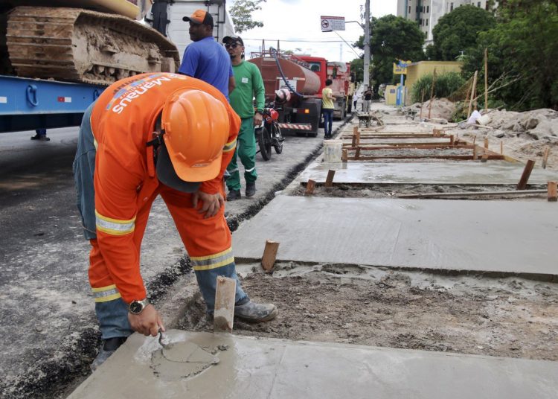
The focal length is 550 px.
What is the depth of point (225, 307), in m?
2.896
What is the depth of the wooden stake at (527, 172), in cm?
671.1
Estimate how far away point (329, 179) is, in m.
7.098
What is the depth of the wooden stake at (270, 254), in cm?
403.1
